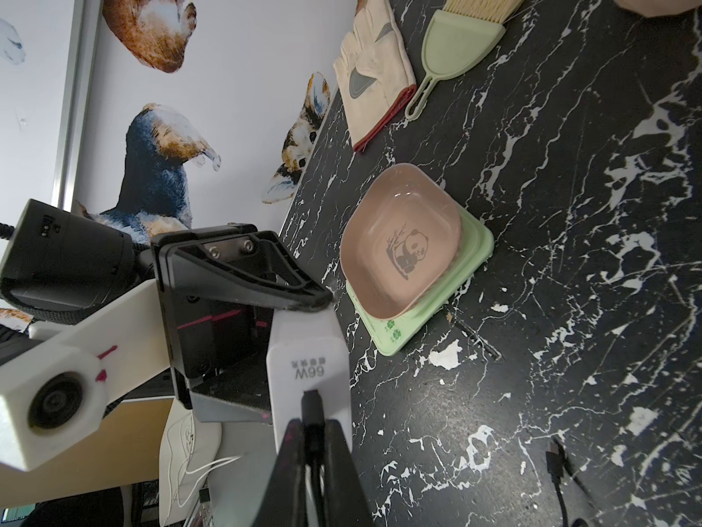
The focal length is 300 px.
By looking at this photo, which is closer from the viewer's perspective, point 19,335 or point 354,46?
point 19,335

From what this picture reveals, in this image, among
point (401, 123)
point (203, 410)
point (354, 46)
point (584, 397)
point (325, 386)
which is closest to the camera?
point (325, 386)

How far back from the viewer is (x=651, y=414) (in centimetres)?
22.4

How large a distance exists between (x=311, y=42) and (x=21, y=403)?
704 millimetres

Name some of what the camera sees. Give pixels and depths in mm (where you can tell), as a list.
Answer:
- black marbled desk (592, 319): 254 mm
- white block charger (313, 371): 95 mm
- pale green square scale (391, 337): 367 mm
- black cable plug (312, 403)

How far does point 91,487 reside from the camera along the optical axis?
39.65 inches

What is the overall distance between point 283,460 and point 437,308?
284 millimetres

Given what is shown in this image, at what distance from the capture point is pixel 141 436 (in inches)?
41.16

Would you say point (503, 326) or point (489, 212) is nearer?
point (503, 326)

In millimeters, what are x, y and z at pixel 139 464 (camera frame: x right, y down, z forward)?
(-859, 759, 1090)

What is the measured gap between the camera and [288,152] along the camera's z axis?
0.68m

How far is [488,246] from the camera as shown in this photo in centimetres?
30.2

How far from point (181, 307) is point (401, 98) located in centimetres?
42.2

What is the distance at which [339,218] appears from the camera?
520mm

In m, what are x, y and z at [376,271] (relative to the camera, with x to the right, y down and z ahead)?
(0.029, 0.010, 0.376)

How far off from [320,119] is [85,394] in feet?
2.26

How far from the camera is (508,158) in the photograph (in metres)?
0.32

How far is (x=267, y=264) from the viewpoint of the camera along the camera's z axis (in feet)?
0.50
